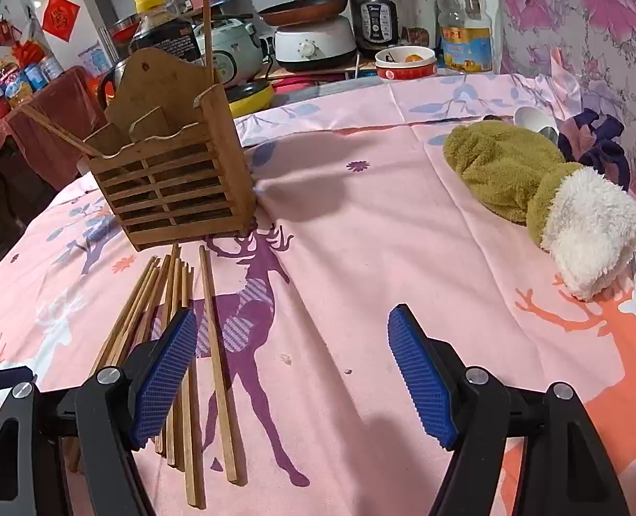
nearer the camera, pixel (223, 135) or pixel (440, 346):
Pixel (440, 346)
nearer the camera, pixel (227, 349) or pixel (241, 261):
Pixel (227, 349)
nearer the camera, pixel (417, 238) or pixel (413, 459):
Pixel (413, 459)
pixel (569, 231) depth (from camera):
6.9 inches
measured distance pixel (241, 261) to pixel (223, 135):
4.5 inches
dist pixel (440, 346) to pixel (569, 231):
6.6 inches
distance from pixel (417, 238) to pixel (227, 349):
6.6 inches
